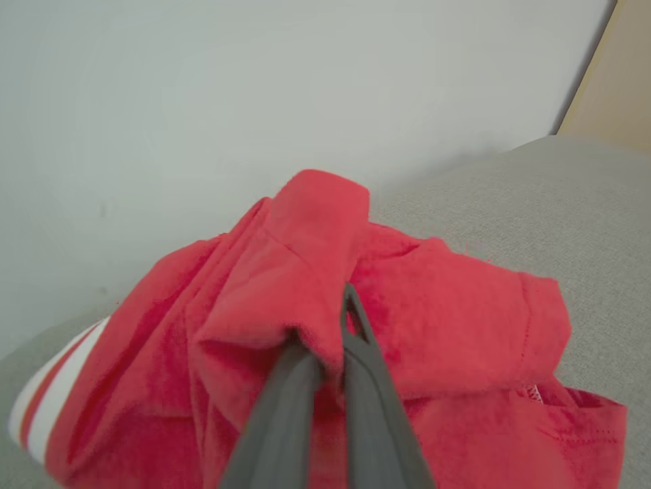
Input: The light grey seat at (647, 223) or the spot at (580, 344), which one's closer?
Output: That would be the spot at (580, 344).
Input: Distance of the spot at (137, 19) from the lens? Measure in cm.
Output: 28.0 centimetres from the camera.
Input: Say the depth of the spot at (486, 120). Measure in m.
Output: Approximately 0.675 metres.
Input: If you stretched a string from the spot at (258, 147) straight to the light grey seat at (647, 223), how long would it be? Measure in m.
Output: roughly 0.429 metres
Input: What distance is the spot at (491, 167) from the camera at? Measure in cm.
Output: Its depth is about 42.9 centimetres.
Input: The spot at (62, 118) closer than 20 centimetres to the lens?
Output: nope
